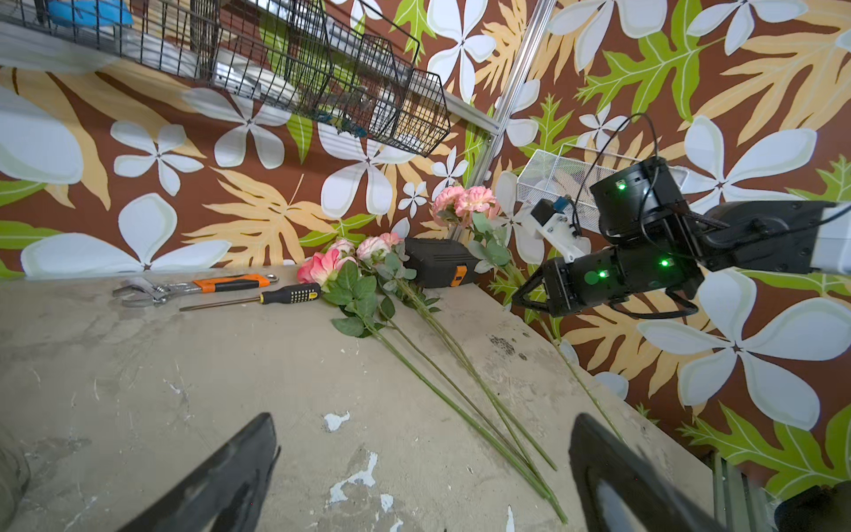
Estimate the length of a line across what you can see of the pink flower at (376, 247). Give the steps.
Actual size ~ 6.9 cm
Edges: (357, 249), (389, 246)
Size in pixels = sqrt((389 - 357)**2 + (249 - 246)**2) = 32 px
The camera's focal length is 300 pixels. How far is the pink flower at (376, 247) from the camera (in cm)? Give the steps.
Distance = focal length * actual size / size in pixels = 300 * 6.9 / 32 = 64.7 cm
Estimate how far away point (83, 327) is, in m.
0.334
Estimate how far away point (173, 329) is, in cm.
37.2
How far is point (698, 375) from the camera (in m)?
0.579
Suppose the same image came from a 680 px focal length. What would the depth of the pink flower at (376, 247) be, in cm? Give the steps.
Distance = focal length * actual size / size in pixels = 680 * 6.9 / 32 = 146.6 cm
